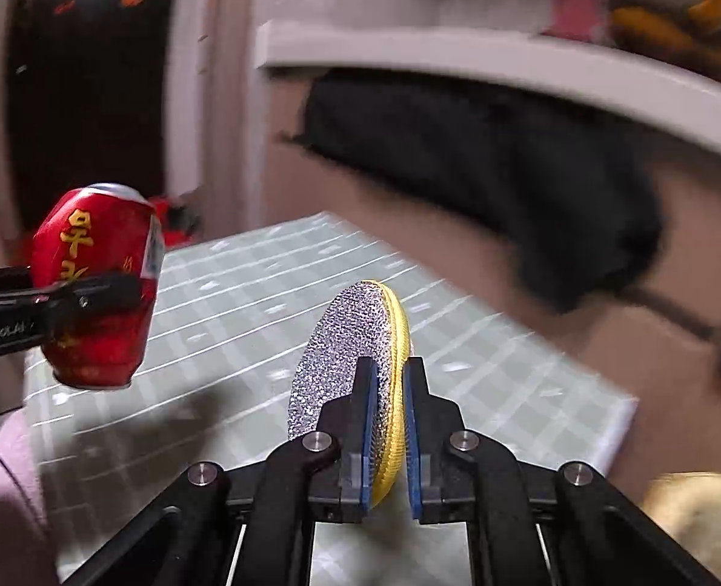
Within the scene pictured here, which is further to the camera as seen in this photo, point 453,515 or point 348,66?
point 348,66

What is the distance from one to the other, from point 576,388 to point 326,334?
11.90 inches

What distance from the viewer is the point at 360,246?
1.947 ft

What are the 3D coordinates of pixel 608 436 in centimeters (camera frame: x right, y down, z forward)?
(23.8, 14.5, 28.7)

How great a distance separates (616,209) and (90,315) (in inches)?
15.76

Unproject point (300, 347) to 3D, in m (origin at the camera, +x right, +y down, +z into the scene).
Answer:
(-0.063, 0.057, 0.384)

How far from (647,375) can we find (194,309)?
1.730 feet

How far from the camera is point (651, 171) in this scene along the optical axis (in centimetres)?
25.7

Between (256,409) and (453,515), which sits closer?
(453,515)

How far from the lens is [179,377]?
0.33 m

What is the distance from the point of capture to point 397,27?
88.4 centimetres

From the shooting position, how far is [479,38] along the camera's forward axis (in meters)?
0.33

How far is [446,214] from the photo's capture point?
0.49 metres

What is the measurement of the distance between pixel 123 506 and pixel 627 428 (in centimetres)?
48.7

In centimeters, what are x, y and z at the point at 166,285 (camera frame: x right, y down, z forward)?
(-26.1, -0.7, 45.3)

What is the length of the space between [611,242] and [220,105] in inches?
31.74

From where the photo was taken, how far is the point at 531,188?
0.36 metres

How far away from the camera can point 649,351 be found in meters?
0.31

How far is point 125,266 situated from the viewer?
167 mm

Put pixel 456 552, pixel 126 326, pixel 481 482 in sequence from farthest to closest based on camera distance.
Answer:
1. pixel 456 552
2. pixel 126 326
3. pixel 481 482

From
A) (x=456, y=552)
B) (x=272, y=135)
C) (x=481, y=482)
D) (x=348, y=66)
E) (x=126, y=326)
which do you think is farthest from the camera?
(x=272, y=135)

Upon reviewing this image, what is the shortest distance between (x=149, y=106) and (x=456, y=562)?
232.0cm

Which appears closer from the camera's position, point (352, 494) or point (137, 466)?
point (352, 494)
